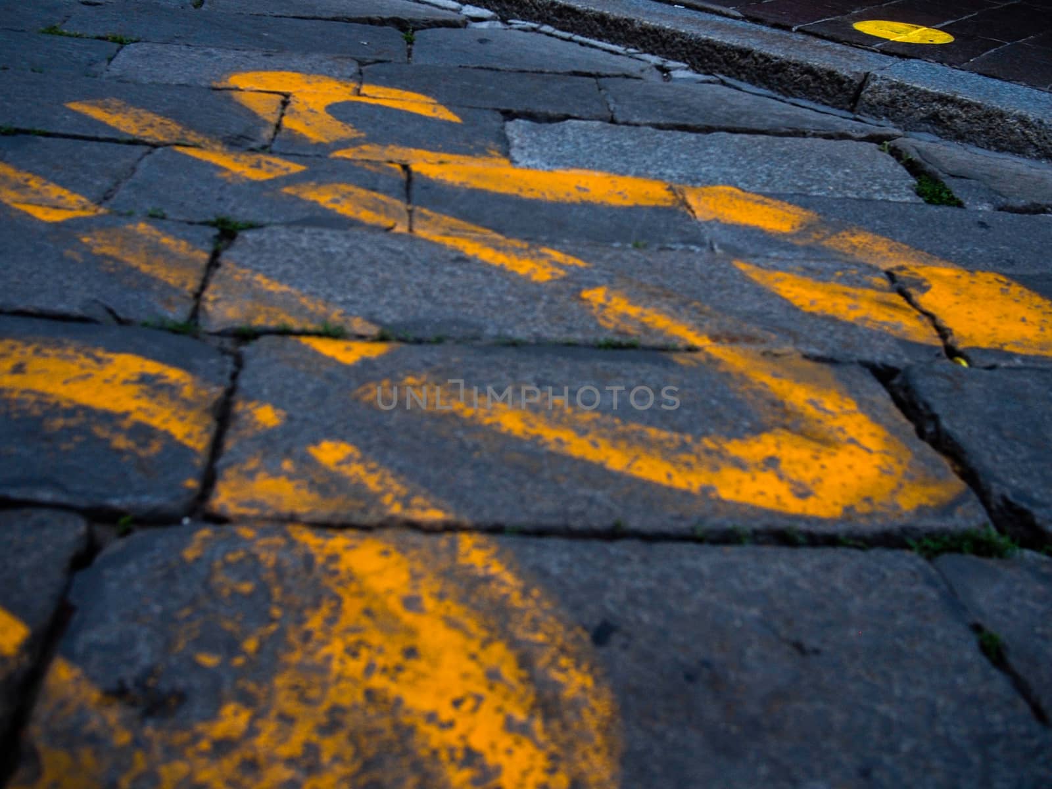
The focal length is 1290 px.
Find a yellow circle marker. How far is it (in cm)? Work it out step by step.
Pixel: (904, 31)
Edges: (852, 25), (952, 39)
Apparent span = √((952 − 852)² + (39 − 25)²) = 101 px
True span ≈ 18.1 cm
Distance = focal length × true span ÷ apparent span = 1290 × 18.1 ÷ 101 = 231.2 cm
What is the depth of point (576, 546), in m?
1.011
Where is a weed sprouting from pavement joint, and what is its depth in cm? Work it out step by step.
Pixel: (967, 544)
Edges: (908, 544), (1016, 544)
Apparent span = 1016 − 908 = 108 px
True span ≈ 8.9 cm
Distance = focal length × true span ÷ apparent span = 1290 × 8.9 ÷ 108 = 106.3 cm
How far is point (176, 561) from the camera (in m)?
0.957
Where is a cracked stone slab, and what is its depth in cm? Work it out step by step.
Pixel: (576, 441)
Edges: (235, 425), (966, 488)
Apparent span = √((966 − 235)² + (488 − 425)²) = 734 px
True span ≈ 62.9 cm
Distance = focal length × true span ÷ apparent span = 1290 × 62.9 ÷ 734 = 110.5 cm
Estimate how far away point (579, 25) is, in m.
2.363
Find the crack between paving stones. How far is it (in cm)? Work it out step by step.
Pixel: (219, 438)
Edges: (198, 518), (242, 345)
Apparent span = √((242 − 198)² + (518 − 345)²) = 179 px
True span ≈ 14.7 cm
Distance = focal length × true span ÷ apparent span = 1290 × 14.7 ÷ 179 = 105.9 cm
